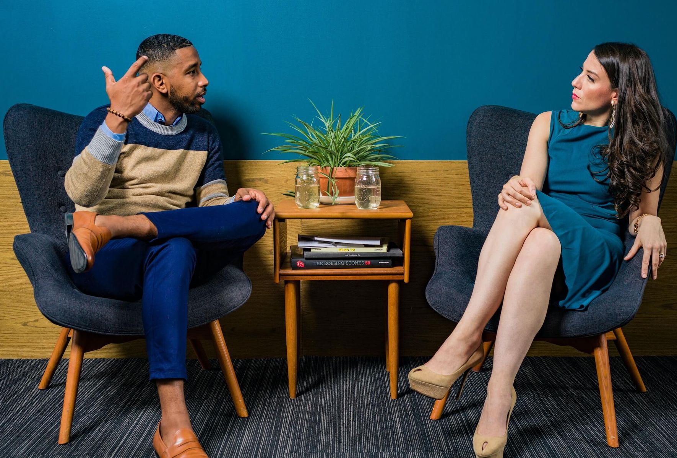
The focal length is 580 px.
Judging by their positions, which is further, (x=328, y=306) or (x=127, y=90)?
(x=328, y=306)

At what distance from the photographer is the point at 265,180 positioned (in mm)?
2262

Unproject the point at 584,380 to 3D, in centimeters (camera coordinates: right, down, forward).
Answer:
(90, 55, 208)

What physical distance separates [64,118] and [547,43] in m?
1.75

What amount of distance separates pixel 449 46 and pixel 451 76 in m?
0.11

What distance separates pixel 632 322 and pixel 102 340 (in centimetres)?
198

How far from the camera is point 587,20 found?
7.07 feet

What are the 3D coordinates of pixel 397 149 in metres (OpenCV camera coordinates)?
(0.23, -0.31, 2.25)

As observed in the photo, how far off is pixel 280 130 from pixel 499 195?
0.92 meters

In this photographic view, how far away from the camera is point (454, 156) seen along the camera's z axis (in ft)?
7.41

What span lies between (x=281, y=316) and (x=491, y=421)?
104 centimetres

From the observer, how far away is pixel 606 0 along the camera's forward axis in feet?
7.03

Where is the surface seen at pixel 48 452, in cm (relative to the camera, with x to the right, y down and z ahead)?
(-80, 62, 159)

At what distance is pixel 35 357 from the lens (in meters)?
2.32

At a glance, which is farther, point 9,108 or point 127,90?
point 9,108

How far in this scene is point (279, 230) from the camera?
1.90 metres

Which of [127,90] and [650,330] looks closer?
[127,90]

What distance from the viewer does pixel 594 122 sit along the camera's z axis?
1.84 metres

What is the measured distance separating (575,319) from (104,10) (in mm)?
1927

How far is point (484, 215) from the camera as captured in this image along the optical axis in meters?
2.03

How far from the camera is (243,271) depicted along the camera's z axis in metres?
2.03
